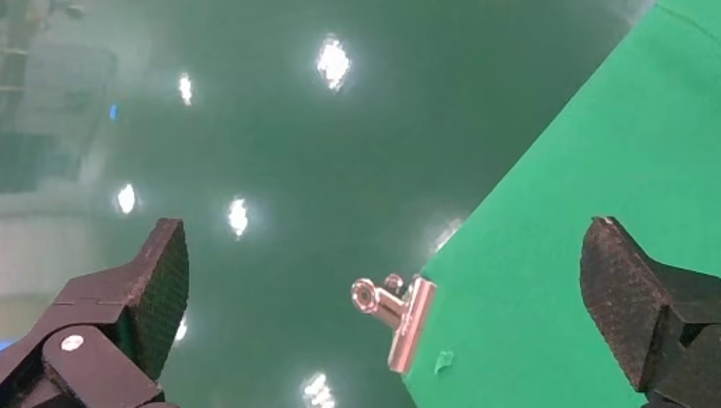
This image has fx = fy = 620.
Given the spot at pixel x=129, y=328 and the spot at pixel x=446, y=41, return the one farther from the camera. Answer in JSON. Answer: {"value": "spot at pixel x=446, y=41"}
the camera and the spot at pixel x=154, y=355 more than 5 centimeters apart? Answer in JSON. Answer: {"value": true}
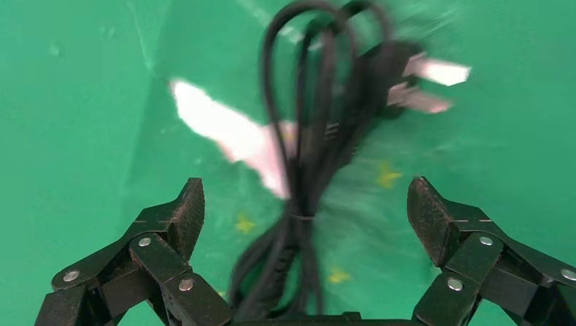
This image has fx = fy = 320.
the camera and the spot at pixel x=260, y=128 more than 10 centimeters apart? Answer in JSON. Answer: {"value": true}
